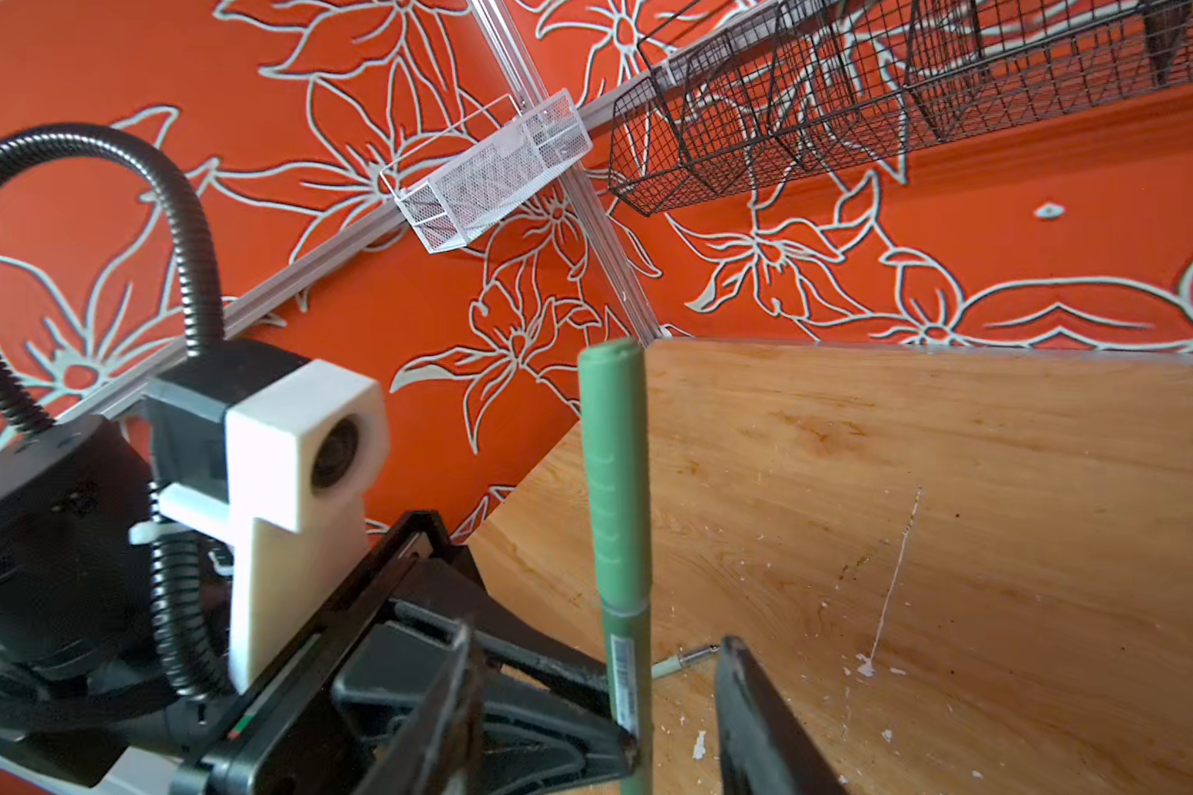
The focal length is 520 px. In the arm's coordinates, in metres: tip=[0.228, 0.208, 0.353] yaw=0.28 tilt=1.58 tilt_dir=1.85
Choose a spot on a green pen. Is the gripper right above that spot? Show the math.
Green pen: pixel (613, 369)
Spot straight below the gripper: below the image
Offset right in the image ≈ 0.025 m
Offset up in the image ≈ 0.020 m
Image right, in the arm's axes = (cos(yaw), sin(yaw)) = (cos(0.28), sin(0.28)) = (0.961, 0.276)
Image up, in the arm's axes = (-sin(yaw), cos(yaw)) = (-0.276, 0.961)
Move = offset right · image right + offset up · image up = 0.025 · (0.961, 0.276) + 0.020 · (-0.276, 0.961) = (0.019, 0.026) m
Target = tip + move = (0.228, 0.208) + (0.019, 0.026) = (0.247, 0.234) m
Distance to move = √(0.019² + 0.026²) = 0.032 m
Lined up (within 0.02 m)? 0.032 ≥ 0.02, so no
